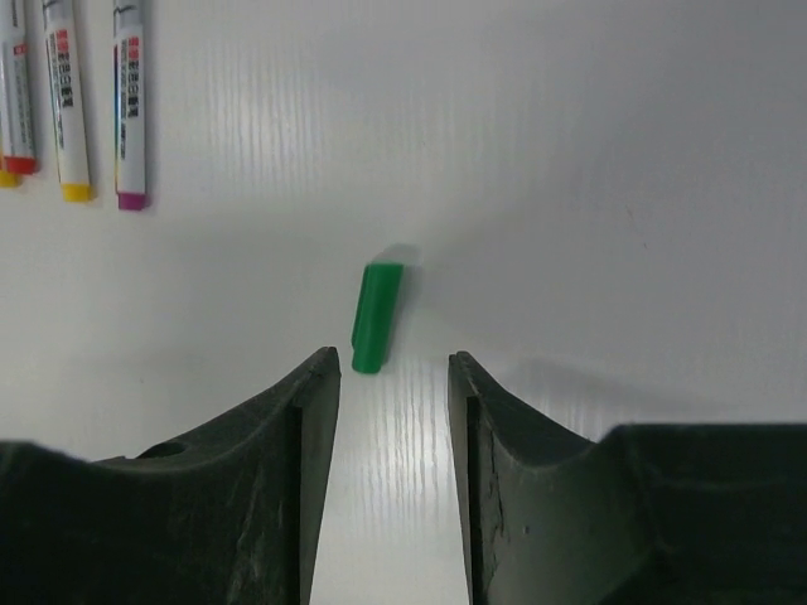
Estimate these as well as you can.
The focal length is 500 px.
<question>Sliding the green cap at (x=382, y=277) straight sideways in the image until it meets the white pen at (x=59, y=28), which direction would it travel: right or left? Format: JSON</question>
<answer>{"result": "left"}</answer>
<question>Is a left pan the correct fix for the white pen at (x=59, y=28) being off-centre? Format: JSON</question>
<answer>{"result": "yes"}</answer>
